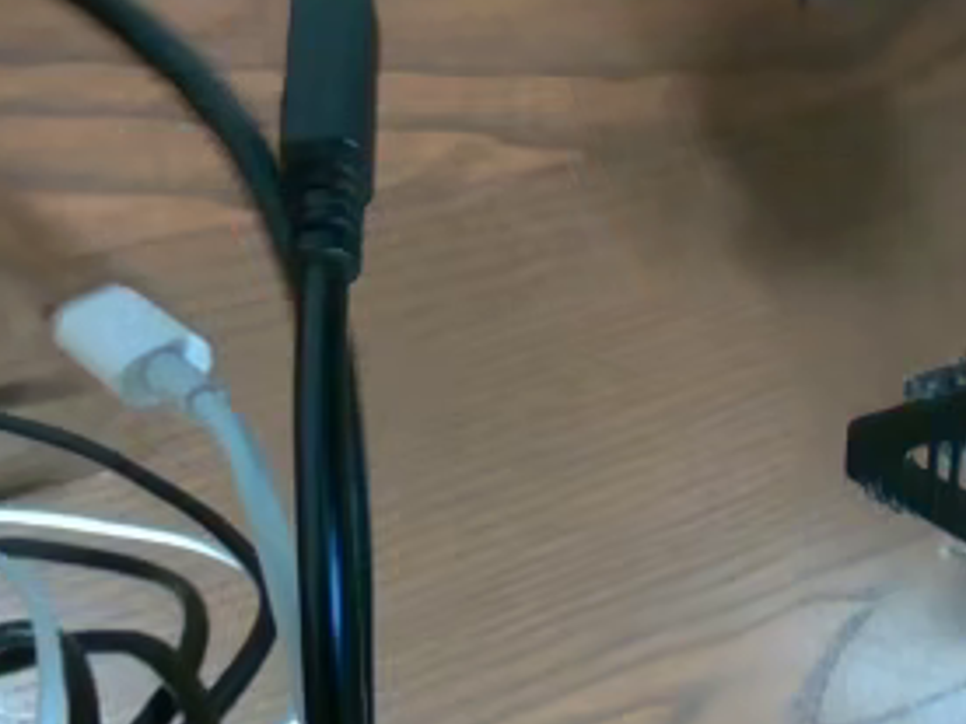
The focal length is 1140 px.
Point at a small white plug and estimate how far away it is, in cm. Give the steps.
Position in the image: (120, 337)
Edges: (77, 299), (191, 392)
Size in the image = sqrt((191 - 77)^2 + (392 - 299)^2) = 147 px
True size ≈ 3.5 cm
Distance = focal length * true size / size in the image = 1140 * 3.5 / 147 = 27.1 cm
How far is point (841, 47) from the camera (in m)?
0.383
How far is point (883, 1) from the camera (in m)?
0.392
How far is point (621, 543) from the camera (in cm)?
36.1
